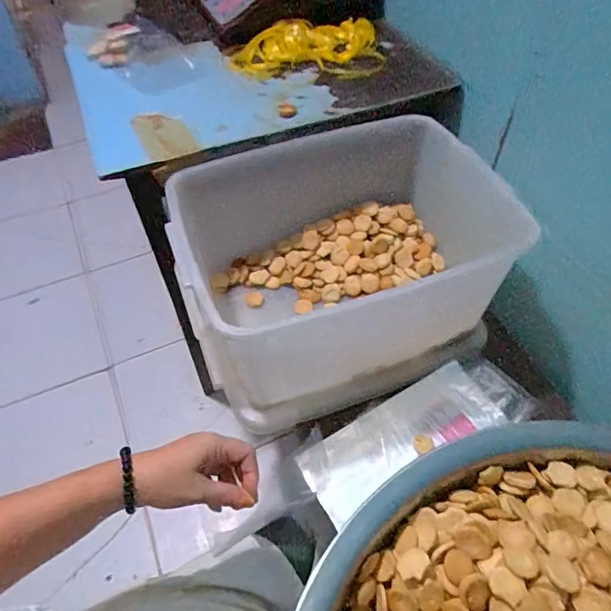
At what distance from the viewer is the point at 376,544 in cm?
48.8

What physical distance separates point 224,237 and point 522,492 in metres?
0.608

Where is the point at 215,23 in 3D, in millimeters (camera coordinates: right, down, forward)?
(-178, -560, 947)

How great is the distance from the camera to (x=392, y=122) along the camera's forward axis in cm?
80.4

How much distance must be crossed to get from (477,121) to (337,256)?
1.073 ft

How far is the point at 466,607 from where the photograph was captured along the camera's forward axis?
453mm

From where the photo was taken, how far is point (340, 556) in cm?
46.4

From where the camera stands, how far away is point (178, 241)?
0.667m

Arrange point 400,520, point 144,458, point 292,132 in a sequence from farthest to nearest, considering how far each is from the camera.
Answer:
point 292,132, point 400,520, point 144,458

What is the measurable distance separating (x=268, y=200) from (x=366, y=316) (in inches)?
11.15

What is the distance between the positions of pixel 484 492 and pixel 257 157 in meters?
0.572

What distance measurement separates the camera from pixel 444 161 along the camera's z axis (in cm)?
84.5

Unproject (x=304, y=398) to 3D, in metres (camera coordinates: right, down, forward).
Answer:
(-0.002, 0.147, 0.758)

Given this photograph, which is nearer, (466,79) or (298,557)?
(298,557)

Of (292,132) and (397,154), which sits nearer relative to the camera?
(292,132)

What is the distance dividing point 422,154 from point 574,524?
1.989ft

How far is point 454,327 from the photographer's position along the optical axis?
750mm

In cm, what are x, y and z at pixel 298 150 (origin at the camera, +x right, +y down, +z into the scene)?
(-1.1, -25.4, 78.2)

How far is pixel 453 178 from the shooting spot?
0.861 metres

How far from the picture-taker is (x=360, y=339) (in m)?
0.718

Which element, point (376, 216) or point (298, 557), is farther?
point (376, 216)

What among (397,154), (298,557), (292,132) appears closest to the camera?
(298,557)

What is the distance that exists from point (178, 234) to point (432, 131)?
0.468 meters
